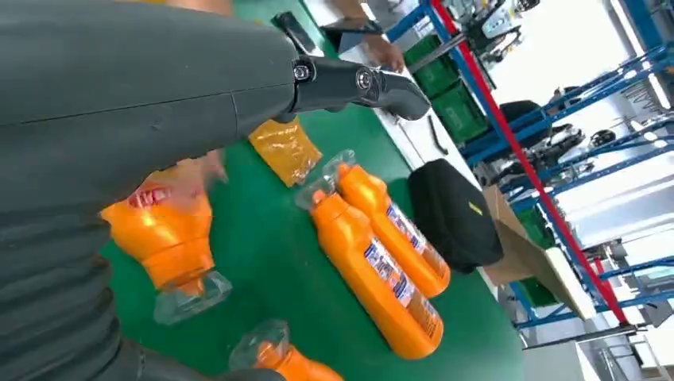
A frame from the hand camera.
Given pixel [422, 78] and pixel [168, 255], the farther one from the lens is pixel [422, 78].
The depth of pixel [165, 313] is 28 cm.
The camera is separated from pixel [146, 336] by 28 cm.
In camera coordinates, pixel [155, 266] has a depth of 27 cm.
